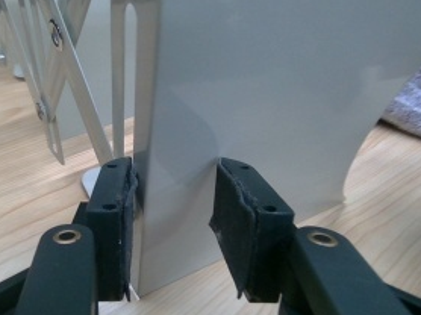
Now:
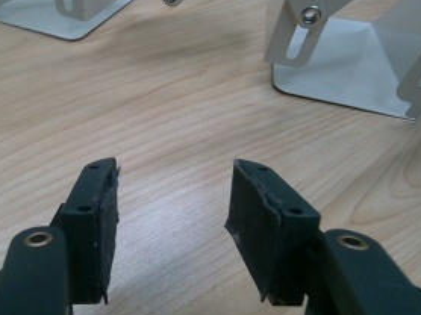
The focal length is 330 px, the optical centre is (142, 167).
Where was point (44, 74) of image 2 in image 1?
out of view
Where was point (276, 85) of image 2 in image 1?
hidden
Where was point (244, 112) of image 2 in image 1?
hidden
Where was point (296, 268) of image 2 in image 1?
on the gripper
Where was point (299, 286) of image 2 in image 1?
on the gripper
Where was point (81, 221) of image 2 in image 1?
on the gripper
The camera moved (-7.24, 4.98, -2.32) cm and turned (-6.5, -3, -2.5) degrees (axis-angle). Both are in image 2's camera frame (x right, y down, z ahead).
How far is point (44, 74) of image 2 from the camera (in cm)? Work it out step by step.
Same point in image 1: out of view, so can't triangulate
Depth: about 21.0 cm
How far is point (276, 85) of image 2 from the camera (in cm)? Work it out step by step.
Same point in image 1: hidden, so can't triangulate
Depth: about 21.4 cm
